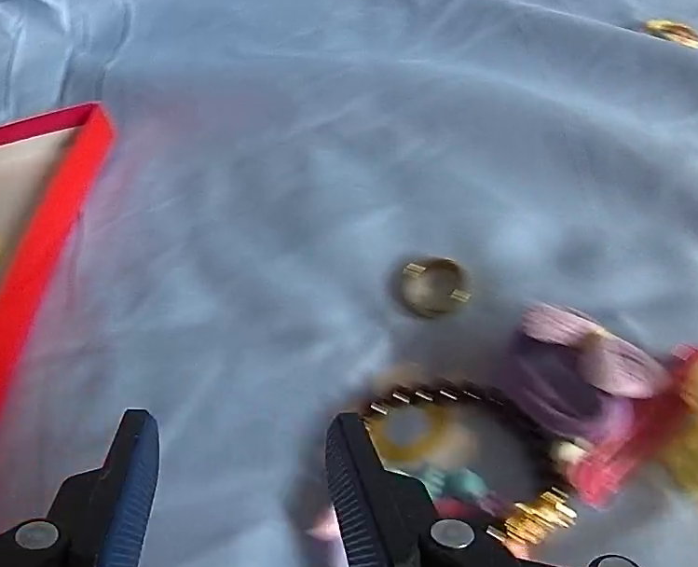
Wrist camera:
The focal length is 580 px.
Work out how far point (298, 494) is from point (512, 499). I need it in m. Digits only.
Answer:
0.064
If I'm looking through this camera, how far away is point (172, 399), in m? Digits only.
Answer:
0.201
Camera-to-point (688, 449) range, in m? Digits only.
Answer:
0.135
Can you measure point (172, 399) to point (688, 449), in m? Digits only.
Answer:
0.173
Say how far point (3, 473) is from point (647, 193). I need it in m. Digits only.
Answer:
0.277
